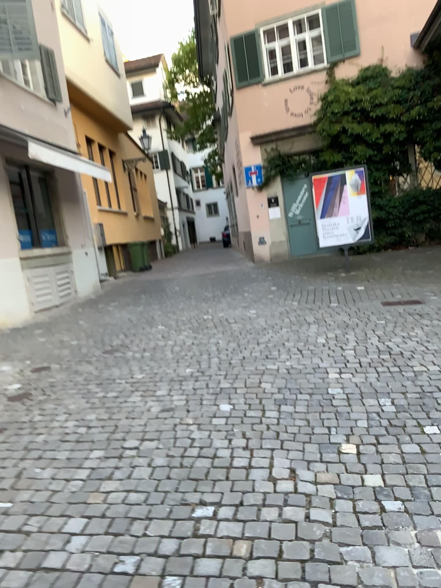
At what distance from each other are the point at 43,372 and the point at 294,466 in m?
2.94

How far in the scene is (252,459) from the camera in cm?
268

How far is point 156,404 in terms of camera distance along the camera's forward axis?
11.8 feet

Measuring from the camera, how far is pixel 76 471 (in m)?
2.70

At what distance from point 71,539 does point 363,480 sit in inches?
54.7

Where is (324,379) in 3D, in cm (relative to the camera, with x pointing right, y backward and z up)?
(81, -383, -71)

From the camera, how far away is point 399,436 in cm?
286

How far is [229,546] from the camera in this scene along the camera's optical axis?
1962mm

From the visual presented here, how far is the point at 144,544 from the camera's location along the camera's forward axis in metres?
2.03

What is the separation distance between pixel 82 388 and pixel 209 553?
2.46m

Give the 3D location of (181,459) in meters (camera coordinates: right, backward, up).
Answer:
(-0.21, -2.73, -0.95)

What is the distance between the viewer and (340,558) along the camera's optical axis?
6.10ft

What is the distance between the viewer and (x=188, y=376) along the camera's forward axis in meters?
4.14

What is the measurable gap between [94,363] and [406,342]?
2966 mm

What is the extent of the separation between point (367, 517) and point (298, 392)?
1.50 metres

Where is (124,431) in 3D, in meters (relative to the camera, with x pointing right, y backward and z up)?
(-0.61, -3.15, -0.92)

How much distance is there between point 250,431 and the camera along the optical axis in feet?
9.88
